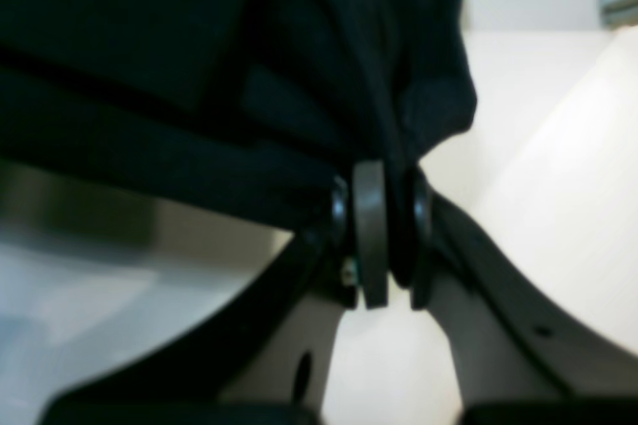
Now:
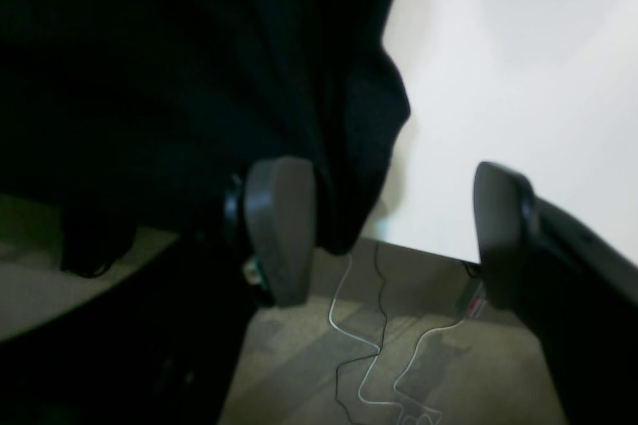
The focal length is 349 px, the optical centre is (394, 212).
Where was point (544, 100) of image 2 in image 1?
[356, 358]
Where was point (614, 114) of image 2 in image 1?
[412, 357]
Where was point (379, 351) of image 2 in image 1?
out of view
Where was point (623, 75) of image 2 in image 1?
[414, 333]
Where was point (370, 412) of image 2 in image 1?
out of view
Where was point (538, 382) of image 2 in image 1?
out of view
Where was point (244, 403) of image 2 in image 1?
out of view
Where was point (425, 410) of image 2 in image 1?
out of view
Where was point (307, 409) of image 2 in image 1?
out of view
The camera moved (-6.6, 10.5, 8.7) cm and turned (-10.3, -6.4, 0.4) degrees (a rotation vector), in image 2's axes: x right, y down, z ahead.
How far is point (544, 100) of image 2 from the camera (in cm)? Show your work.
Match in image 1: (356, 358)
Lens distortion: small
Corrected for the turn = (356, 358) rotated by (10.3, 6.4, -0.4) degrees = (397, 288)
Shift in y = 288 - 100 = 188 px
Pixels from centre = 288 - 212 = 76 px
Depth = (focal length × move down - pixels from centre × move ahead) / shift = (349 × 10.5 - 76 × 8.7) / 188 = (3664.5 - 661.2) / 188 = 3003.3 / 188 = 16.0 cm
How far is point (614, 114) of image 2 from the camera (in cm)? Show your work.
Match in image 1: (412, 357)
Lens distortion: small
Corrected for the turn = (412, 357) rotated by (10.3, 6.4, -0.4) degrees = (450, 289)
Shift in y = 289 - 114 = 175 px
Pixels from centre = 289 - 212 = 77 px
Depth = (focal length × move down - pixels from centre × move ahead) / shift = (349 × 10.5 - 77 × 8.7) / 175 = (3664.5 - 669.9) / 175 = 2994.6 / 175 = 17.1 cm
